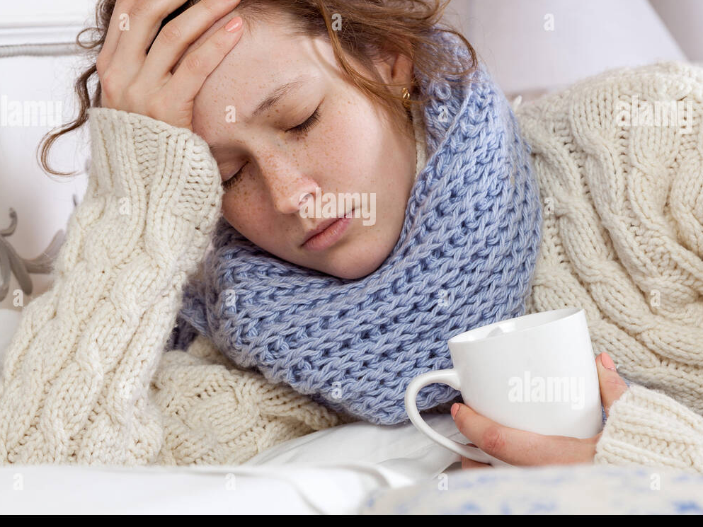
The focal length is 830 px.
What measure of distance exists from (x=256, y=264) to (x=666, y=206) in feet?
1.38

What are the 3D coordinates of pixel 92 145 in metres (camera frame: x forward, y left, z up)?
(0.89, 0.28, 0.13)

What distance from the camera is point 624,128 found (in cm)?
84

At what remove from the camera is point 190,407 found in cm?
88

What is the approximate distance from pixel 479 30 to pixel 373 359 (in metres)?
1.00

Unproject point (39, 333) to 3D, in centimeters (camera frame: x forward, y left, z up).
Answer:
(80, 30, -7)

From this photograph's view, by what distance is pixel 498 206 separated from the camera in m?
0.82

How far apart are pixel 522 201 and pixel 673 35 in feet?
5.96

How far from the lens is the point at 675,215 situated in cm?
79

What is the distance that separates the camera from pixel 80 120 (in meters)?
1.01

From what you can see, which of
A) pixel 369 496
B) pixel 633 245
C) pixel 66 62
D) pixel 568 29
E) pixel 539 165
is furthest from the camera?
pixel 568 29

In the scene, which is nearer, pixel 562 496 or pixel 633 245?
pixel 562 496

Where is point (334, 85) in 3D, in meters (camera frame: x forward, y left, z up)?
(0.82, 0.02, 0.18)

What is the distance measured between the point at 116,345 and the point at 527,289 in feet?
1.36

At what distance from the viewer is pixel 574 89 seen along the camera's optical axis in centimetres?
93

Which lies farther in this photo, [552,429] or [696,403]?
[696,403]

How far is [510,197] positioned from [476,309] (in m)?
0.12

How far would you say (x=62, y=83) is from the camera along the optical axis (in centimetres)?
115

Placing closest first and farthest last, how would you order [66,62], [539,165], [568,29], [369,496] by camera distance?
[369,496] → [539,165] → [66,62] → [568,29]

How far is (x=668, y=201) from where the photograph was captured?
81 centimetres

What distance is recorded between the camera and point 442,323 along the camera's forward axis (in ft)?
2.66

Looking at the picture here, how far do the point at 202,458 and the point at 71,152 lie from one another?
0.57 meters

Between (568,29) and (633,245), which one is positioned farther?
(568,29)
